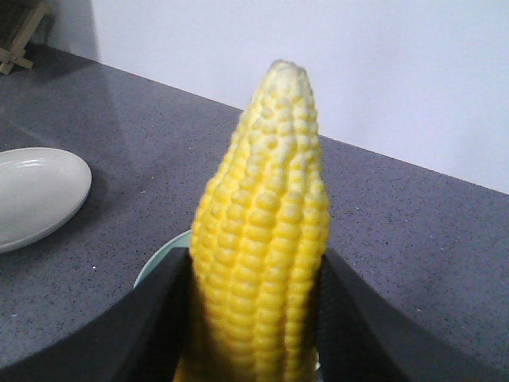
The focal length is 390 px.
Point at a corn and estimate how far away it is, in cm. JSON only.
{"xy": [260, 224], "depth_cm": 9.7}
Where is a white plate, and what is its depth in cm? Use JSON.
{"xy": [44, 182], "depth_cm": 55.1}
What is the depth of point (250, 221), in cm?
9.8
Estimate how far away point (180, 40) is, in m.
0.726
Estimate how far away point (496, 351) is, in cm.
36.8
